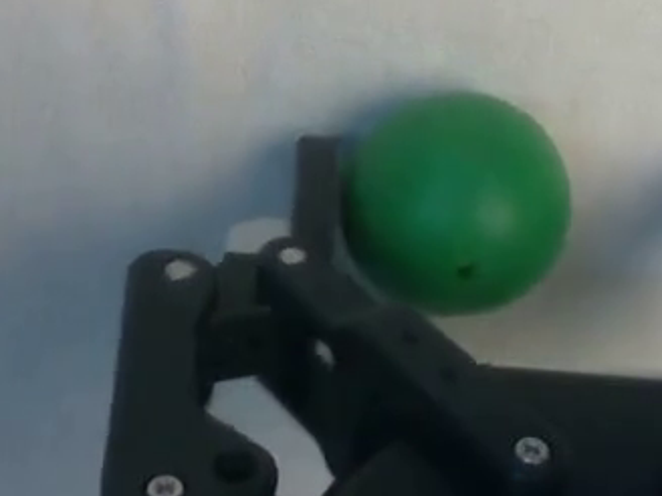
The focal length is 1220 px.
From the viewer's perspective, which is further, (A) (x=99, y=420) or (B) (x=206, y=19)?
(A) (x=99, y=420)

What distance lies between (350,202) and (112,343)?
7.5 cm

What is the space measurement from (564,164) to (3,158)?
0.111 metres

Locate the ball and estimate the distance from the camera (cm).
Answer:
[457,200], 22.1 cm

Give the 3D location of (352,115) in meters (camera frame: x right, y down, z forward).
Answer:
(0.004, -0.027, 0.252)

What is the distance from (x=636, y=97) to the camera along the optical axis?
0.253 m

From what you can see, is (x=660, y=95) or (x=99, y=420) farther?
(x=99, y=420)

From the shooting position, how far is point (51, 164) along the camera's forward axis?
0.832 feet

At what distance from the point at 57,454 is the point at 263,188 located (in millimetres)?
89

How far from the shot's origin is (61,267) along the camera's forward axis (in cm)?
26.7

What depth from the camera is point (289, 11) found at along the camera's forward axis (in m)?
0.240

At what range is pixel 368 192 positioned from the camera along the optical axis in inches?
9.02

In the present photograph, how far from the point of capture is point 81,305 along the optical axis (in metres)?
0.273

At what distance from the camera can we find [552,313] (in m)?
0.282

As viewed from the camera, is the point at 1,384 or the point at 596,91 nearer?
the point at 596,91

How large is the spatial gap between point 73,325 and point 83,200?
0.106 feet

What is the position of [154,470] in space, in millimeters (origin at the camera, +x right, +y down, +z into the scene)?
(-21, 27, 146)

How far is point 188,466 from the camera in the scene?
0.481 feet
